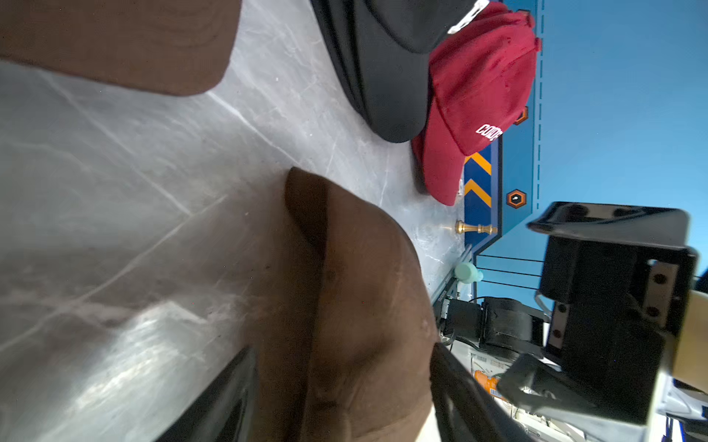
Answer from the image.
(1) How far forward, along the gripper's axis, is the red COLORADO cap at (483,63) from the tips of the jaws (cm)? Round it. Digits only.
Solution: 27
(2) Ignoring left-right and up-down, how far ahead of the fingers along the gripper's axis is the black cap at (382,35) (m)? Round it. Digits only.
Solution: 0.17
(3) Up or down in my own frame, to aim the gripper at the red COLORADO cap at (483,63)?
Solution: up
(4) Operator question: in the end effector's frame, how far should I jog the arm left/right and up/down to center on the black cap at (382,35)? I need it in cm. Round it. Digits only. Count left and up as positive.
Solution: -3, 12
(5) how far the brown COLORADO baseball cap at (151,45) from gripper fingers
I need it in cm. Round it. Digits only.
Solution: 13
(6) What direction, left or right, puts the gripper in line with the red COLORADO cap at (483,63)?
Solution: right
